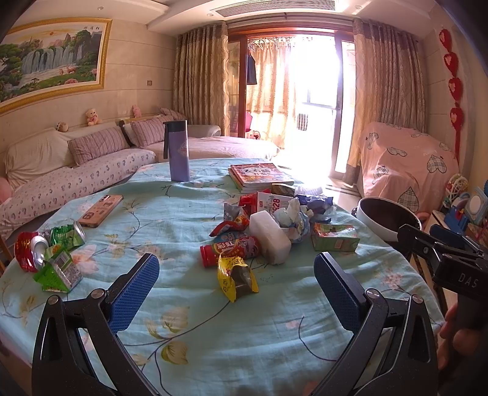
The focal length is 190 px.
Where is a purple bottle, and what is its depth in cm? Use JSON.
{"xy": [175, 129], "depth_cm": 48.1}
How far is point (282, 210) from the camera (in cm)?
31.7
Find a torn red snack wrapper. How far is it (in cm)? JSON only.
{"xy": [236, 219], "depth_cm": 31.3}
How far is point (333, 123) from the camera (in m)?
1.96
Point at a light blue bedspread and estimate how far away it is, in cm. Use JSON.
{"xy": [275, 341], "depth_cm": 15.7}
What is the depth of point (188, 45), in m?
2.09
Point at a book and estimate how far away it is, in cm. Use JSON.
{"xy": [251, 175], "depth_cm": 54.9}
